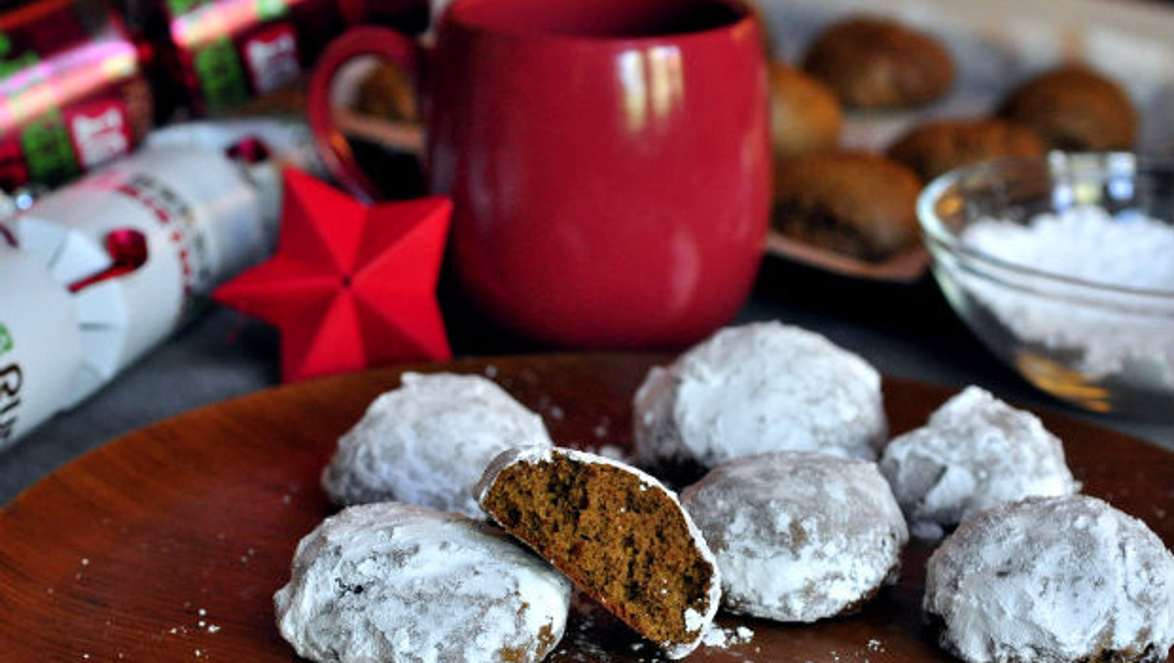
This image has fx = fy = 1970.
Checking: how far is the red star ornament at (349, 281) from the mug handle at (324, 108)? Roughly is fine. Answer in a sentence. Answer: Measured in 3D, the distance from the red star ornament at (349, 281) to the mug handle at (324, 108) is 0.06 m.
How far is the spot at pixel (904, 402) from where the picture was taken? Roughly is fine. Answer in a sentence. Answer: The z-distance from the camera to the spot at pixel (904, 402) is 0.47 m.
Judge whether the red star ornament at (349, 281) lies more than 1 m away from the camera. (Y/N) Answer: N
